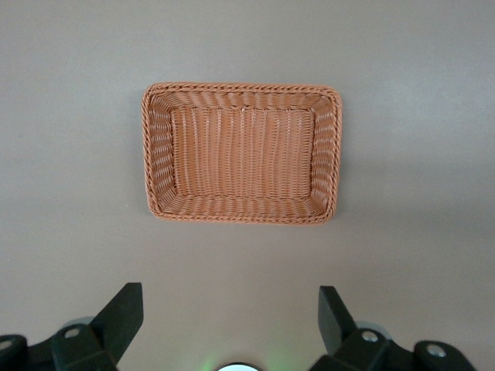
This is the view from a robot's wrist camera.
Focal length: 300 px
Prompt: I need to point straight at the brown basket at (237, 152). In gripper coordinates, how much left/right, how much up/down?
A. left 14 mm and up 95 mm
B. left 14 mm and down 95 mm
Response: A.

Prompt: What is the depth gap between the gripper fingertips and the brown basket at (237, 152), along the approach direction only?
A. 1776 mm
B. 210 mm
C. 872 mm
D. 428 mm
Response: D.

